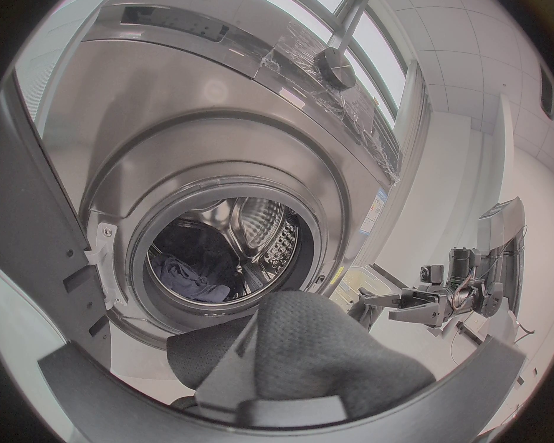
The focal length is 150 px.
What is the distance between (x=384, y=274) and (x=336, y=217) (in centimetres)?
237.8

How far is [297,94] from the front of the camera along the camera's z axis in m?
0.138

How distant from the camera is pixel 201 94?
4.13 inches

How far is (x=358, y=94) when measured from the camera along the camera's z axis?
17.3cm

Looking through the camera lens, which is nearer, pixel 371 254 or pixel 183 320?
pixel 183 320

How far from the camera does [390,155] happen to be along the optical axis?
25.7 cm

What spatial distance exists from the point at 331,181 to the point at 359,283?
925mm

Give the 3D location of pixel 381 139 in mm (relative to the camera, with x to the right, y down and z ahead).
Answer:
(194, -152, 228)

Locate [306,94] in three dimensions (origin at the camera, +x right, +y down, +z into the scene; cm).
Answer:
(3.3, -14.5, 14.1)

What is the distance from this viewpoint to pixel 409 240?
172.5cm

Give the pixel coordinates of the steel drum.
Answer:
(261, 222)

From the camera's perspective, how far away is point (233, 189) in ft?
0.533

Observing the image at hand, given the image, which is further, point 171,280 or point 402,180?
point 402,180

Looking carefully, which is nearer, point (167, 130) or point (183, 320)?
point (167, 130)

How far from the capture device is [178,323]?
0.210 meters

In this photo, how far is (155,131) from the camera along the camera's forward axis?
0.104 metres

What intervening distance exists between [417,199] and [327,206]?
2.447 metres

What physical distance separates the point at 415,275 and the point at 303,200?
241.8 centimetres
